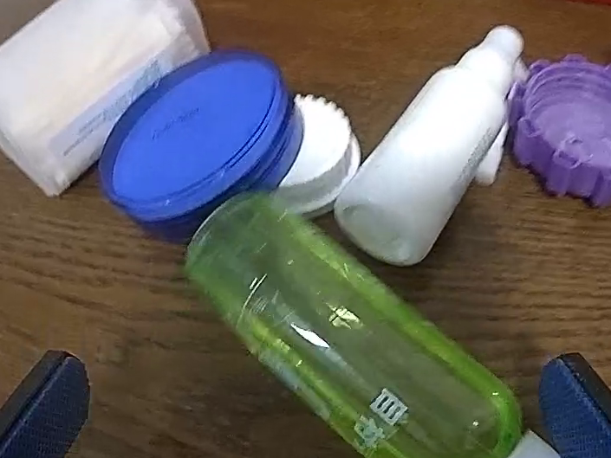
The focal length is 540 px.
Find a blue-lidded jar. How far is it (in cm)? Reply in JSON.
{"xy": [198, 145], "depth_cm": 15.0}
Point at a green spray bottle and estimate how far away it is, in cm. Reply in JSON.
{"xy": [350, 344], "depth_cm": 10.5}
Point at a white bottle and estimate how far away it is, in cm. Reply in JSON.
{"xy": [427, 161], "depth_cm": 13.6}
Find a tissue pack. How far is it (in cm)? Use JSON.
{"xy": [81, 84], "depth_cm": 16.5}
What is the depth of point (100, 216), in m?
0.172
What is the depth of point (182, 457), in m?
0.121
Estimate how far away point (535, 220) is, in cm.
15.1
